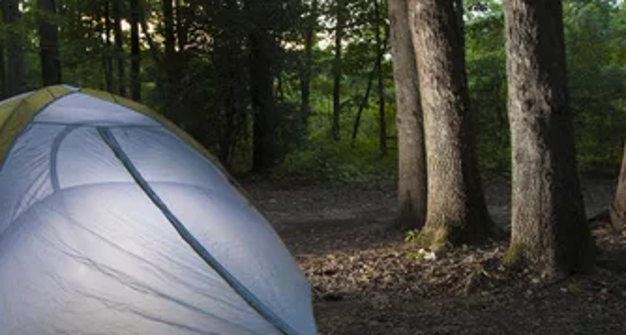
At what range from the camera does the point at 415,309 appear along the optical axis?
490cm

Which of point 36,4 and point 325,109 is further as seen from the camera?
point 325,109

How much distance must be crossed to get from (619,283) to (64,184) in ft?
12.9

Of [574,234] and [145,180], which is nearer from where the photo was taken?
[145,180]

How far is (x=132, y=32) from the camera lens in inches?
646

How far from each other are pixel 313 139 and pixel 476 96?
3.72 metres

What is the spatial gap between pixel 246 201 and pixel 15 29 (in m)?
10.4

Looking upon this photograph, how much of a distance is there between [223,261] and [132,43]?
1353 centimetres

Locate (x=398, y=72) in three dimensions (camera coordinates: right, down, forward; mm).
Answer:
(874, -990, 7069)

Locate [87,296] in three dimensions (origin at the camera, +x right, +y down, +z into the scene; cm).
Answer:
(-126, 72, 358)

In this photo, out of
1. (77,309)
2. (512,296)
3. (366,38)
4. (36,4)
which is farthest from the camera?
(366,38)

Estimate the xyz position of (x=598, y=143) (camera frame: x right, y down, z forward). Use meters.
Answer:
(5.79, -0.48, 14.21)

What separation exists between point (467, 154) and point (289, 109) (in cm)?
860

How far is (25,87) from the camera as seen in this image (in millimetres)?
15306

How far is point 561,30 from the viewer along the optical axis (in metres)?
5.11

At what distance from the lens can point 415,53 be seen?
674 cm

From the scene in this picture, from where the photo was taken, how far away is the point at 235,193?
464 cm

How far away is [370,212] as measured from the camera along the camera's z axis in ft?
34.0

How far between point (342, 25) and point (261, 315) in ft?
46.5

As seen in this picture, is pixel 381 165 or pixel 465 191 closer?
pixel 465 191

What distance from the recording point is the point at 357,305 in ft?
16.6

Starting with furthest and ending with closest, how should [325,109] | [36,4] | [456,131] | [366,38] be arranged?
[325,109] → [366,38] → [36,4] → [456,131]

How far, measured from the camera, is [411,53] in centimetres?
696
